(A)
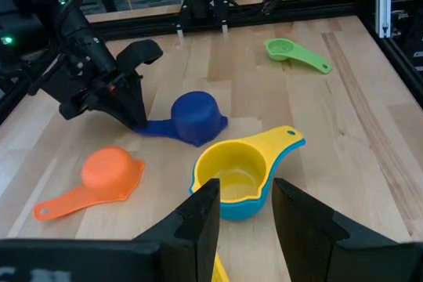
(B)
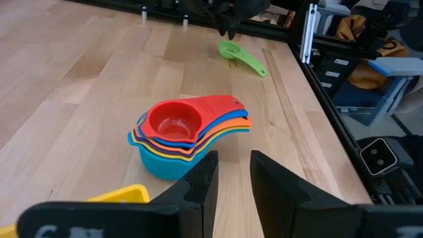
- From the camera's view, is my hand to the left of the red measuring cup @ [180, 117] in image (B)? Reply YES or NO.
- NO
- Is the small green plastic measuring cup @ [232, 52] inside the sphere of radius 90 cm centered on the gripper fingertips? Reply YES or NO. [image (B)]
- YES
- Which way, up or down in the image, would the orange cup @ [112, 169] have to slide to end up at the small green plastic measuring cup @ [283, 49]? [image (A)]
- up
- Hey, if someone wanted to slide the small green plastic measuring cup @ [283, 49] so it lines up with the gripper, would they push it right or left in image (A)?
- left
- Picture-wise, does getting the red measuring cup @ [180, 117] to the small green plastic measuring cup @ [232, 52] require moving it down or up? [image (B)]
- up
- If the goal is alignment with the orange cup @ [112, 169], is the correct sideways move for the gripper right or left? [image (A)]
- left
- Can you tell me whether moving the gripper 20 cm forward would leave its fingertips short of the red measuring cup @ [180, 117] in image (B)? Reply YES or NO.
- NO
